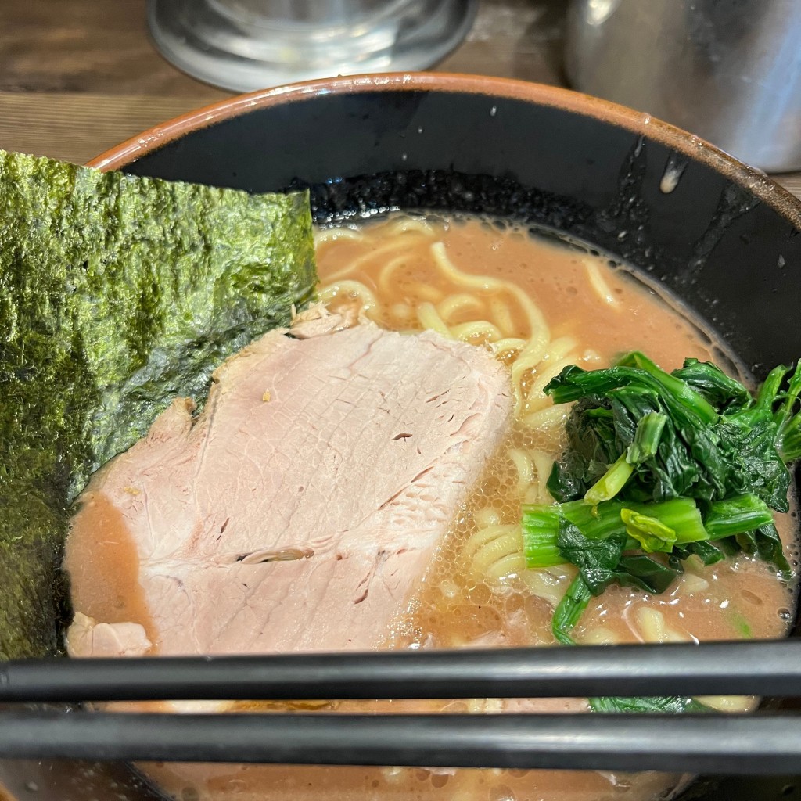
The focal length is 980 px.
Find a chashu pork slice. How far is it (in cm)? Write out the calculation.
Location: (287, 497)
Edges: (69, 632), (501, 369)
Apparent span = √((501 − 69)² + (632 − 369)²) = 506 px
Real span ≈ 9.8 cm
Distance from the camera = focal length × real span ÷ apparent span = 980 × 9.8 ÷ 506 = 19.0 cm
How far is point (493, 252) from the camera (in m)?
0.238
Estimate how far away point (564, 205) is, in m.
0.233
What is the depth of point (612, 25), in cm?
23.7
